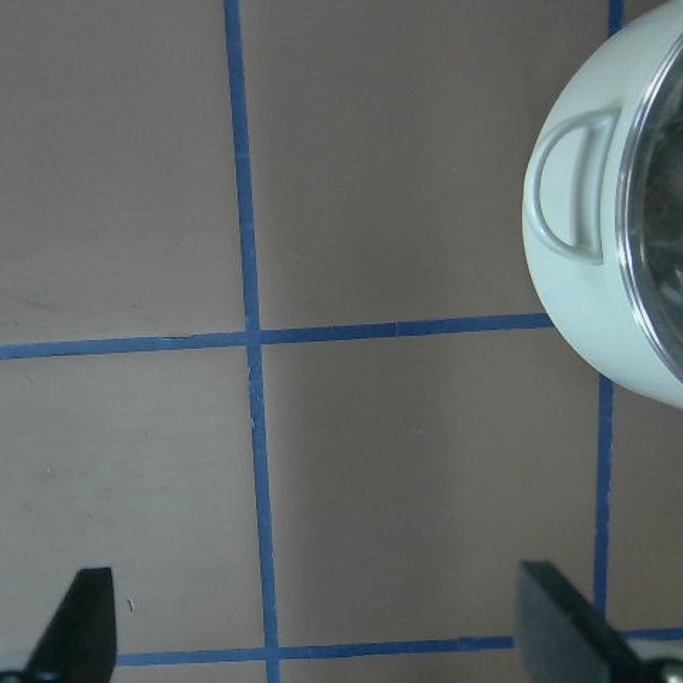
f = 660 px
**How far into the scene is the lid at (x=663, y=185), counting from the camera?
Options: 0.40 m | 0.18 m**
0.40 m

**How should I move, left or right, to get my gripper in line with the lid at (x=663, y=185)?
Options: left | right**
right

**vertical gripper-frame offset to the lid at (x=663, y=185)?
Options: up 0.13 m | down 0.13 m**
up 0.13 m

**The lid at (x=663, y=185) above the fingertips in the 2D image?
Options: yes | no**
yes

